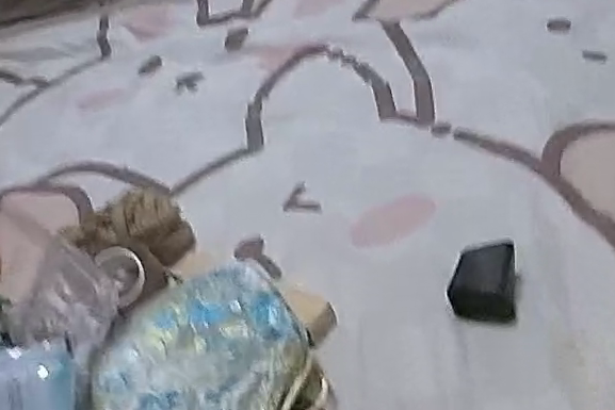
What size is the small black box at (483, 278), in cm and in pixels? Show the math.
True size ≈ 3.5 cm
Endpoints: (483, 243), (483, 324)
Apparent size = 324 - 243 = 81 px
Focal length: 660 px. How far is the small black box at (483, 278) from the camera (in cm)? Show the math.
Distance from the camera = focal length · true size / apparent size = 660 · 3.5 / 81 = 28.5 cm
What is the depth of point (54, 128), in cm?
52.1
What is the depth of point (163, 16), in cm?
60.5
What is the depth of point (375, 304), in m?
0.297
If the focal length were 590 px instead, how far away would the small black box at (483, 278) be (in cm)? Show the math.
Distance from the camera = focal length · true size / apparent size = 590 · 3.5 / 81 = 25.5 cm
